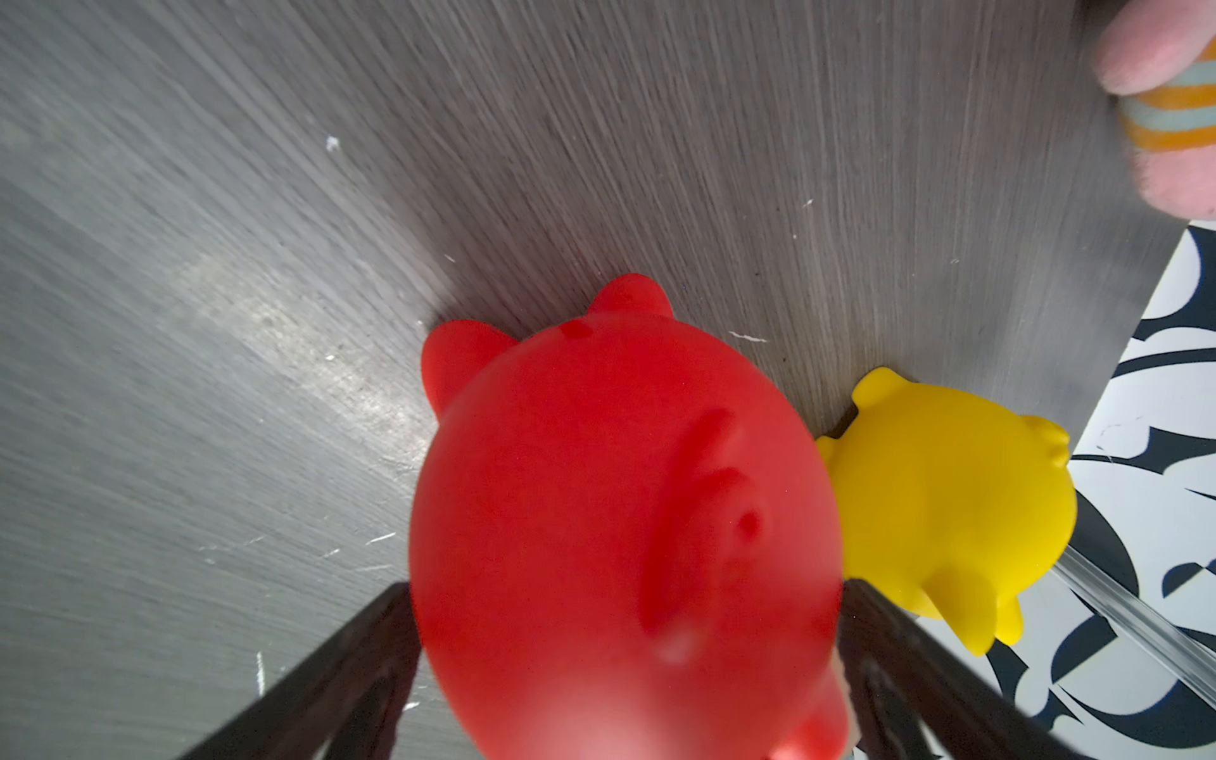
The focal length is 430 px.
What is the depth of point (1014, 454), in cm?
18.8
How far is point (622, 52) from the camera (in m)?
0.114
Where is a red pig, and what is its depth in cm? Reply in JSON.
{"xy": [627, 526], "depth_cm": 7.1}
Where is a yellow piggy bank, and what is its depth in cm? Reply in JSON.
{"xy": [956, 497], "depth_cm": 18.9}
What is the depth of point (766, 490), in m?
0.078
